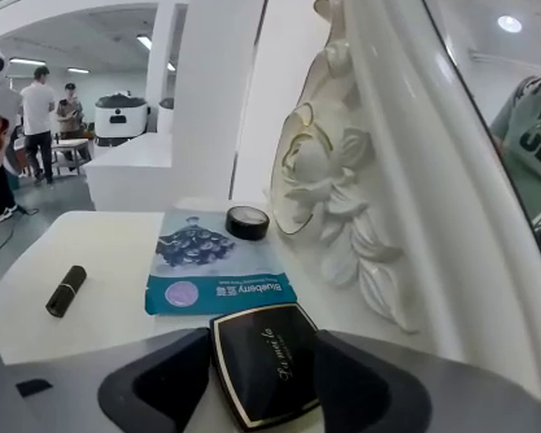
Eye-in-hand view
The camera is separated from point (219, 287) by 143 mm.
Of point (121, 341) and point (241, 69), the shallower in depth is point (121, 341).
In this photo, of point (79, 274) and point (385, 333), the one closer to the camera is point (385, 333).
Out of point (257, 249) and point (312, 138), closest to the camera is point (312, 138).
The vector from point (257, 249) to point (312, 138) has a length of 116 mm.
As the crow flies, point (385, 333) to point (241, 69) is 792 mm.
